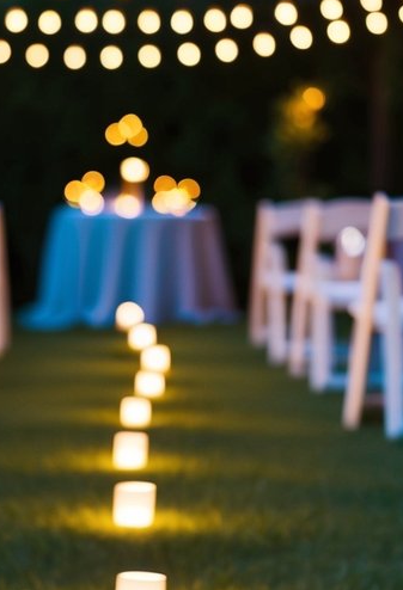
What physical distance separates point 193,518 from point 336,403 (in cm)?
285

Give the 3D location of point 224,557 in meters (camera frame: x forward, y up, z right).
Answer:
(3.38, -0.52, 0.05)

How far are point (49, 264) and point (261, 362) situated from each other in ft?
10.8

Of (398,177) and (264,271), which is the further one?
(398,177)

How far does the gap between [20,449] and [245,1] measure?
24.6 ft

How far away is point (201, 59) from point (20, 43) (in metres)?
1.34

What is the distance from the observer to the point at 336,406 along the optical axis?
6457mm

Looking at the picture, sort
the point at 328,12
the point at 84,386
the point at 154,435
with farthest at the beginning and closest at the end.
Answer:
the point at 328,12, the point at 84,386, the point at 154,435

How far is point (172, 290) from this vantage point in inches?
446

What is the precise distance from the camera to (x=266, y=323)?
10162 mm

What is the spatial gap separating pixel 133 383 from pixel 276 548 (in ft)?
13.0

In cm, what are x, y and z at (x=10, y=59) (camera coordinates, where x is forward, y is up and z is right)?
(1272, 174, -142)

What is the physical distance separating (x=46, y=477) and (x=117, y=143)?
27.7 ft

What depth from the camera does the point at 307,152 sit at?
1259cm

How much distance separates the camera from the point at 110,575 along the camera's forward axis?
125 inches

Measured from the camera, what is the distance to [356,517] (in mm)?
3874

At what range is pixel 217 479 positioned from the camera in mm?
4464

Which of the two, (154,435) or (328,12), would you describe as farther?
(328,12)

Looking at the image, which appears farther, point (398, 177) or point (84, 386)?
point (398, 177)

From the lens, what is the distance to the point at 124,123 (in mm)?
12553

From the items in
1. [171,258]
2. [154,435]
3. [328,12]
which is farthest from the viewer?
[171,258]

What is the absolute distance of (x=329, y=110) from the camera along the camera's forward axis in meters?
13.1

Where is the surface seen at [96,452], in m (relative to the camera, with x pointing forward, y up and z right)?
(5.03, -0.47, -0.31)
